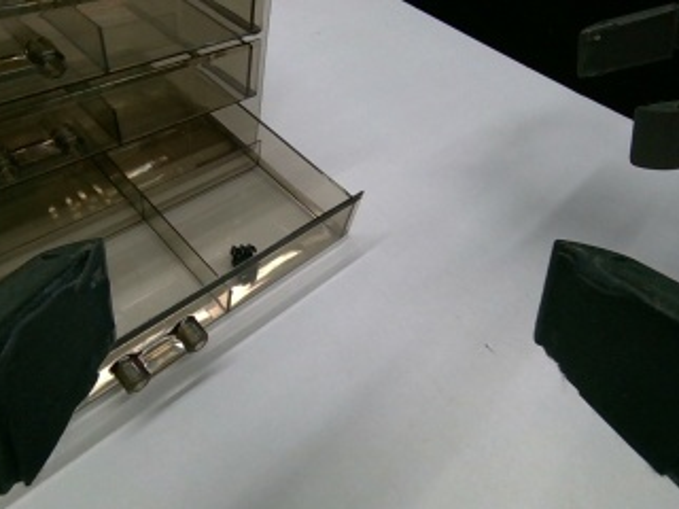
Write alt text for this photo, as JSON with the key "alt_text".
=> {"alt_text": "Dark gripper fingers near a smoky see-through drawer unit on a white surface, with its bottom drawer pulled out and a small dark object inside."}
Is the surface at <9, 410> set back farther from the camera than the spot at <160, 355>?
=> no
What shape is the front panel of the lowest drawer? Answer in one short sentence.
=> It is a long, narrow rectangle.
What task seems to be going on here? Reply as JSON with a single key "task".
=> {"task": "using a gripper to work with a small set of drawers, perhaps opening or closing the bottom one"}
